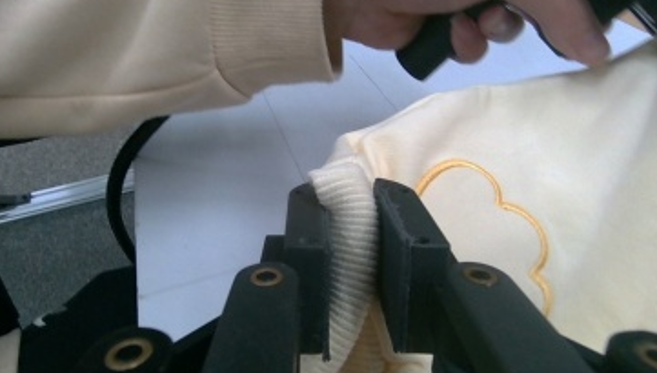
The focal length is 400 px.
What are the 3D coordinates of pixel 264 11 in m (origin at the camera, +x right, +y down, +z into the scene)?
(-0.029, -0.080, 0.181)

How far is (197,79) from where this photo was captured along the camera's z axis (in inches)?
7.91

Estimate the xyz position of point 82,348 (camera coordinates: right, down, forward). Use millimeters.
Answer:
(-155, 102, 240)

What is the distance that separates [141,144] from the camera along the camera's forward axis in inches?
10.34

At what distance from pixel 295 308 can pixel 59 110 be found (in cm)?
20.4

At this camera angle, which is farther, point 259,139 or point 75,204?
point 75,204

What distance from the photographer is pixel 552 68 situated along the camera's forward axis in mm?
363

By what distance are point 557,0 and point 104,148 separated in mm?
1341

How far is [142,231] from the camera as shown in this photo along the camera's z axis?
22.8 cm

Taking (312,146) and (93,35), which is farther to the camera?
(312,146)

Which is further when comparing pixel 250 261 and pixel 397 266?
pixel 250 261

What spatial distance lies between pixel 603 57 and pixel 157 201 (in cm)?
25.0

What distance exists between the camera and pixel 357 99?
32.6cm

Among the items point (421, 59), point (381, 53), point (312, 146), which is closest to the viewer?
point (421, 59)

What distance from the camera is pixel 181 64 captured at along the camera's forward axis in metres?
0.195

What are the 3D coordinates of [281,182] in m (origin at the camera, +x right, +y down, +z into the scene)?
(-0.031, -0.002, 0.259)

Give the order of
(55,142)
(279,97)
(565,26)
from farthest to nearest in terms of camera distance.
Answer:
(55,142)
(279,97)
(565,26)

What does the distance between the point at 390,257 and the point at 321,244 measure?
0.054 ft

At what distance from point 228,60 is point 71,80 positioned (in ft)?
0.268

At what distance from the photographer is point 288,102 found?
0.322 metres

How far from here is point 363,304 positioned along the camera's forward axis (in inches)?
3.67

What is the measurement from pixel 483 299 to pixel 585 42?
0.167 metres

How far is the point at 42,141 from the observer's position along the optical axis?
1.250 m
